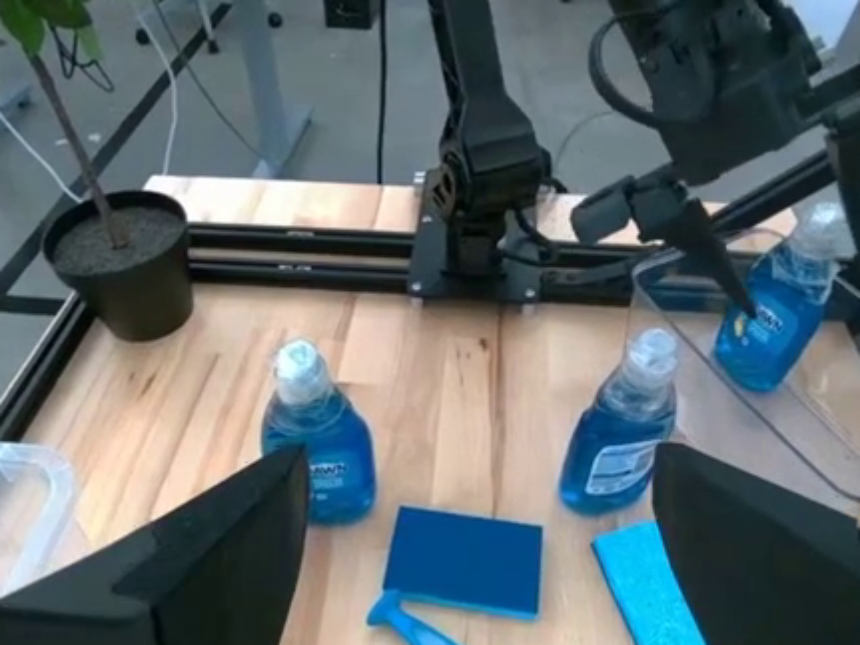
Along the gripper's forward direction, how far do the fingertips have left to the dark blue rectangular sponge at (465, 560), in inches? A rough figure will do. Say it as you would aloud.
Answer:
Eleven inches.
